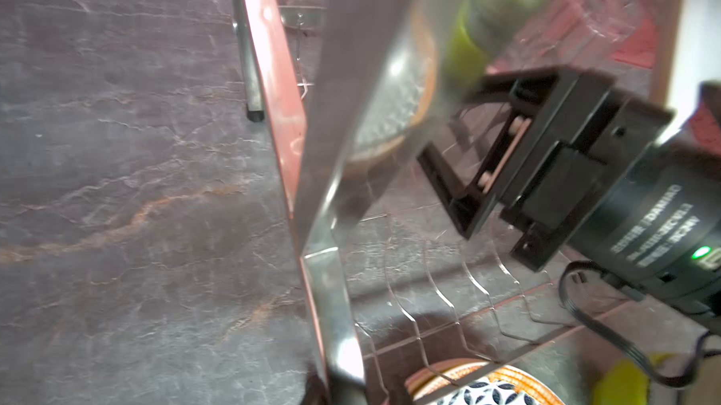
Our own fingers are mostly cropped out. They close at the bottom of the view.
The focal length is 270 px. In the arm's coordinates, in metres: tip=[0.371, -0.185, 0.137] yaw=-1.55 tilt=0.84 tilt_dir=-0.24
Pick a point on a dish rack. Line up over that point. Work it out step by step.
Dish rack: pixel (416, 297)
Where the gripper would land: (353, 393)
Offset right in the picture ~ 0.096 m
Offset up in the picture ~ 0.049 m
Picture right, in the arm's axes = (cos(yaw), sin(yaw)) = (cos(-1.55), sin(-1.55)) = (0.021, -1.000)
Picture up, in the arm's axes = (-sin(yaw), cos(yaw)) = (1.000, 0.021)
Move = offset right * picture right + offset up * picture up = 0.096 * (0.021, -1.000) + 0.049 * (1.000, 0.021) = (0.051, -0.095) m
Target = tip + move = (0.371, -0.185) + (0.051, -0.095) = (0.422, -0.280) m
Distance to move = sqrt(0.051**2 + (-0.095)**2) = 0.108 m
Lined up before the move (within 0.02 m)? 0.108 >= 0.02, so no
